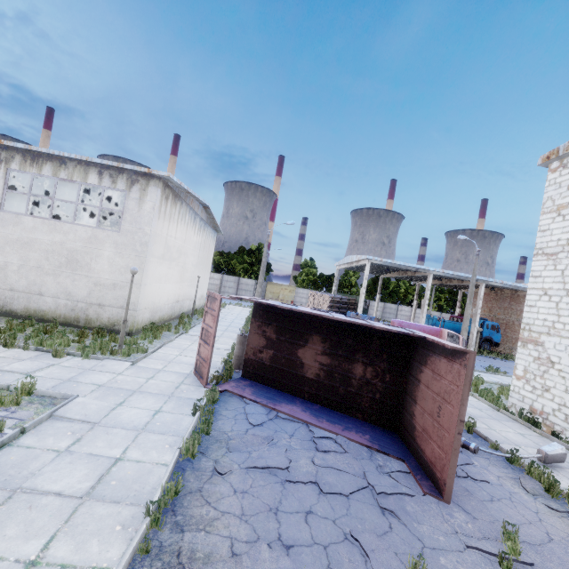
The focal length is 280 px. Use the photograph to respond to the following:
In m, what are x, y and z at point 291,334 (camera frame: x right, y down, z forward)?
(0.23, 1.75, 9.89)

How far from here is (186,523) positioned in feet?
14.1

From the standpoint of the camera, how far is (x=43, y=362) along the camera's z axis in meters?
9.08

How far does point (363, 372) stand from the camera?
875 centimetres

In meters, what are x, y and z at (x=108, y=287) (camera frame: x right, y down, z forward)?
(-8.58, 0.15, 13.83)

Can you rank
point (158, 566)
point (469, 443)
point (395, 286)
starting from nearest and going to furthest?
1. point (158, 566)
2. point (469, 443)
3. point (395, 286)

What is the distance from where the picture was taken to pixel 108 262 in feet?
45.3

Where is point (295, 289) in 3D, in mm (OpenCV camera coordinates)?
(2198, 967, 56281)

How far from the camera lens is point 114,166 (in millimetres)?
13633

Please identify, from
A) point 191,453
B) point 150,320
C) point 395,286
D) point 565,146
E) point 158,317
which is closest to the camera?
point 191,453

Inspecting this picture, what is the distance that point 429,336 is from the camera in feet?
23.0

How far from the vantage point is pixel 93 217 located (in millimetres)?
29266

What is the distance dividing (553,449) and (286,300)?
4699cm

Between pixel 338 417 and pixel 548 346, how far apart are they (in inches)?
364

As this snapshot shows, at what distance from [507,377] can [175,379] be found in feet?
74.6

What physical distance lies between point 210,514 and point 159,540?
0.80 m

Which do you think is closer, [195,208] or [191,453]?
[191,453]

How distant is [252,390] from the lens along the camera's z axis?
31.2 ft

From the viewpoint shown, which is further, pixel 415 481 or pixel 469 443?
pixel 469 443

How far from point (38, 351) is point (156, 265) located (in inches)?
263

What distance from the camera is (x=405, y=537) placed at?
4730 millimetres

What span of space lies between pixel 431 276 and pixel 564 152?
791 inches
